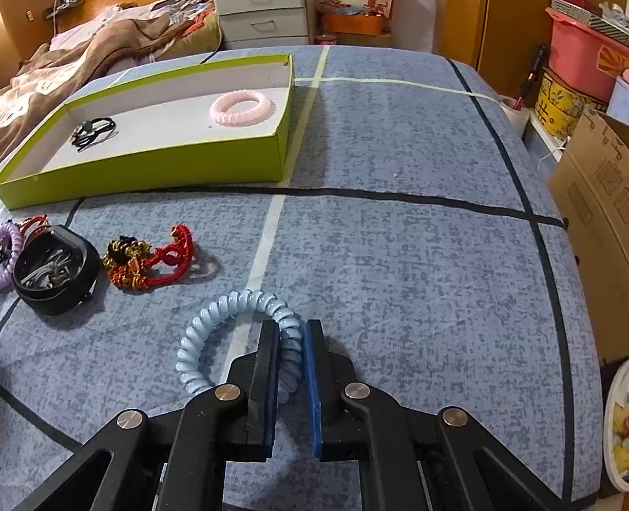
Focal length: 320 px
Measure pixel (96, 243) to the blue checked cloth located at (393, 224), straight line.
Roughly 176mm
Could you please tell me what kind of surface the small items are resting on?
A table covered with a blue cloth
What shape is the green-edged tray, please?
It is rectangular with low, straight sides.
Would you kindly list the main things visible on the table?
Coiled hair ties, a shallow box, a red braided cord item, a round black item and a black cord
